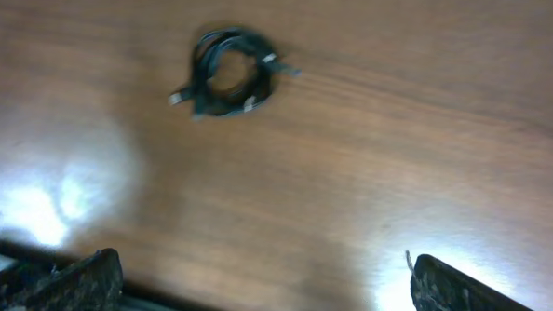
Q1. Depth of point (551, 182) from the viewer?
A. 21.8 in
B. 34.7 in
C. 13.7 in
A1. C.

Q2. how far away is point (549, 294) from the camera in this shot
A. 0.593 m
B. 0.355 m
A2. B.

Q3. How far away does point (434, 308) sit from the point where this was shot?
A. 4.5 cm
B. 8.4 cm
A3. B.

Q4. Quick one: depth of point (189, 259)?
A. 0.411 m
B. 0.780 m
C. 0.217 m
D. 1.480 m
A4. A.

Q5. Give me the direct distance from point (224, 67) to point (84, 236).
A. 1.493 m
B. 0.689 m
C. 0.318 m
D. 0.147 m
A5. C.

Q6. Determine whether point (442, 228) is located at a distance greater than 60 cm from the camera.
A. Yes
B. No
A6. B.

